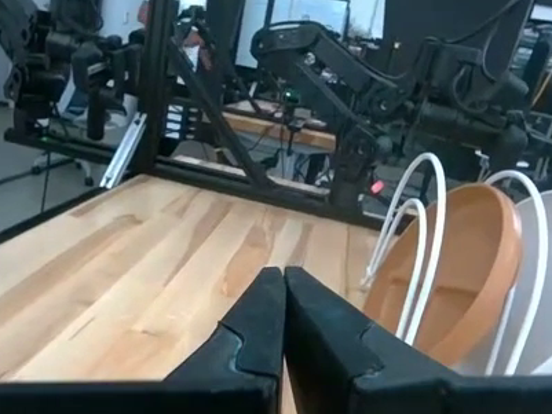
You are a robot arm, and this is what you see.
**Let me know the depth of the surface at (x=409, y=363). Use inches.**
I'd estimate 2.5 in.

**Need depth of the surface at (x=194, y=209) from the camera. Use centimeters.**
Its depth is about 69.0 cm.

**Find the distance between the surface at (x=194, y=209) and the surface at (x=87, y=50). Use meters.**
About 0.301 m.

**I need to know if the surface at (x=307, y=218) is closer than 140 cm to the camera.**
yes

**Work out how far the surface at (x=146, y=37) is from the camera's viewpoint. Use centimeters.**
74.8 cm or so.

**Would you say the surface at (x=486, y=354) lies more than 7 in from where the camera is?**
yes

